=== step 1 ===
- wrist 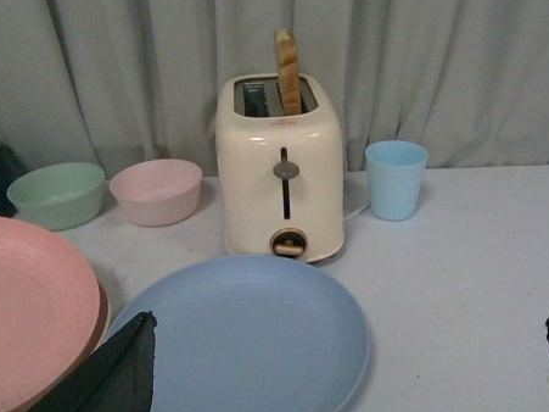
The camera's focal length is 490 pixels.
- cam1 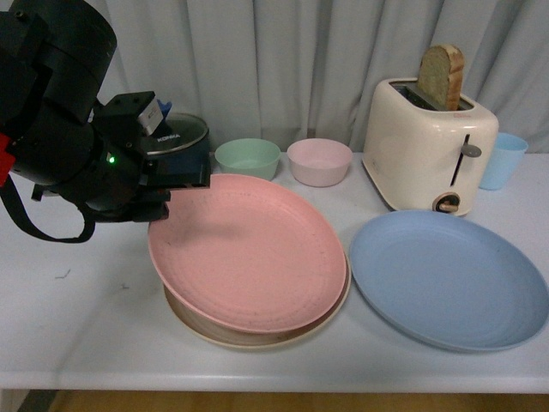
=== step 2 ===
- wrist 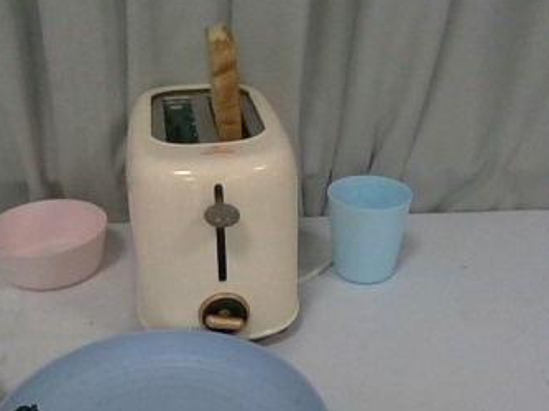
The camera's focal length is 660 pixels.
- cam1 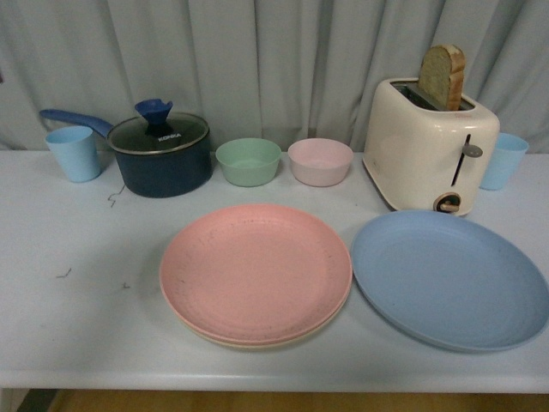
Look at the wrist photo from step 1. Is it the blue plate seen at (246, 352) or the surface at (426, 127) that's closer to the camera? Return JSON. {"answer": "blue plate seen at (246, 352)"}
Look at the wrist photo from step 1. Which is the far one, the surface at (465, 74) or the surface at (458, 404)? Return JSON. {"answer": "surface at (465, 74)"}
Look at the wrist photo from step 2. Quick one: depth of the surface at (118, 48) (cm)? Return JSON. {"answer_cm": 62.7}
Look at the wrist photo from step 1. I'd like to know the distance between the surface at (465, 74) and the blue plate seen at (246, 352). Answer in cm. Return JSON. {"answer_cm": 46.5}
